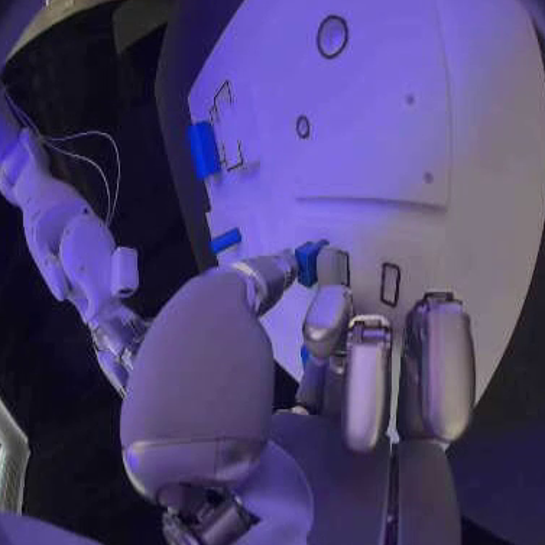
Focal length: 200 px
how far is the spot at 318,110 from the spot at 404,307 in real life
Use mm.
~113 mm.
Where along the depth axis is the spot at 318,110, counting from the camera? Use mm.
~110 mm.
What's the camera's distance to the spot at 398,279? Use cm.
~10.2 cm.
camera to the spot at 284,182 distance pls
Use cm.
~15.9 cm.
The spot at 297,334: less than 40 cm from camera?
Yes.
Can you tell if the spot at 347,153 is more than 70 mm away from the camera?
Yes.
